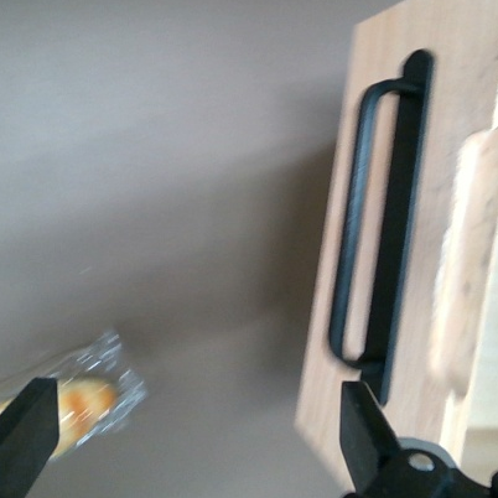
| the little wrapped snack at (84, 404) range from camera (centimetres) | 46.0 |
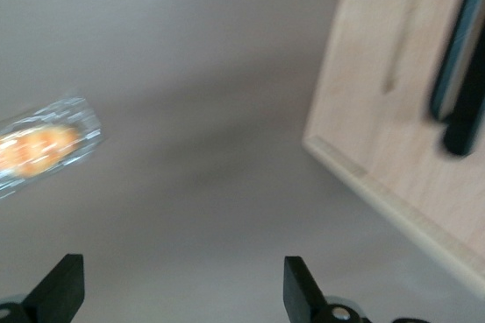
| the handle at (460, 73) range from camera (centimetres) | 23.1 |
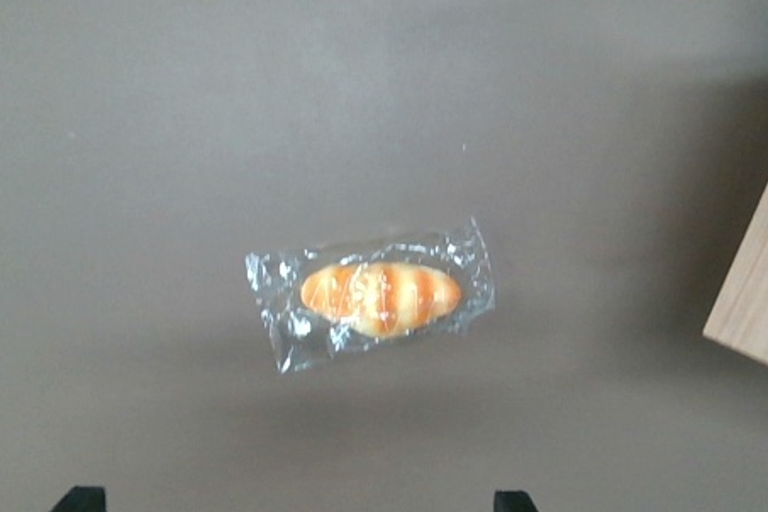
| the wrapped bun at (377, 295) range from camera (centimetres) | 55.3 |
